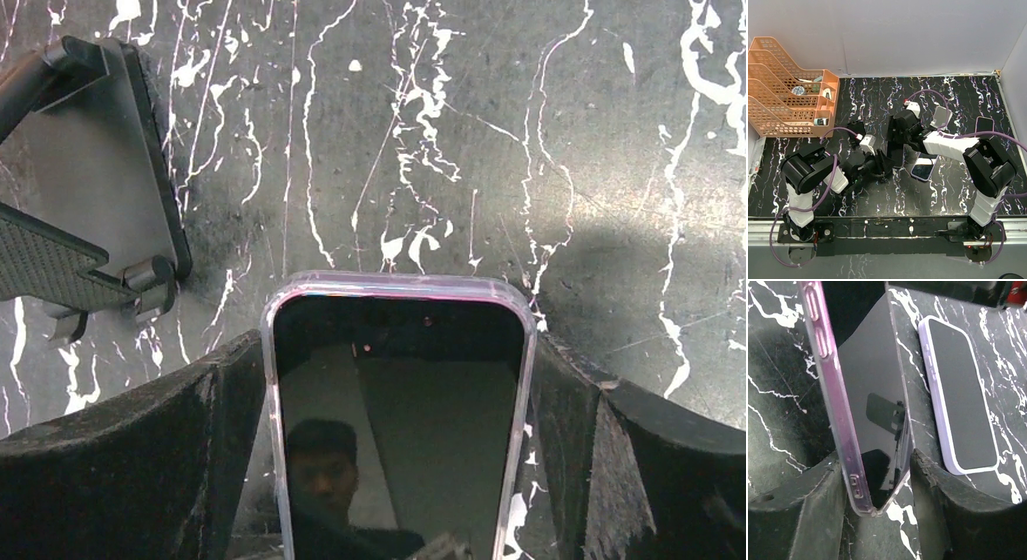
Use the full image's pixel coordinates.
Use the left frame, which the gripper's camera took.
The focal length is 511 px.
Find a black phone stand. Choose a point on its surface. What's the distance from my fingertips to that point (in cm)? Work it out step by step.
Where the fingertips would meet: at (398, 344), depth ≈ 14.9 cm
Black phone stand: at (67, 196), depth ≈ 24.3 cm
Forward = object depth - fingertip depth = 24.3 - 14.9 = 9.4 cm
Right of the fingertips ≈ -16.5 cm
Down from the fingertips ≈ -6.0 cm
Straight-line distance = √(forward² + right² + down²) = √(9.4² + (-16.5)² + (-6.0)²) = 19.9 cm
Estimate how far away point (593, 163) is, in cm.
17.8
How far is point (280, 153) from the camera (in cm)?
21.5
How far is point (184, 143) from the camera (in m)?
0.229
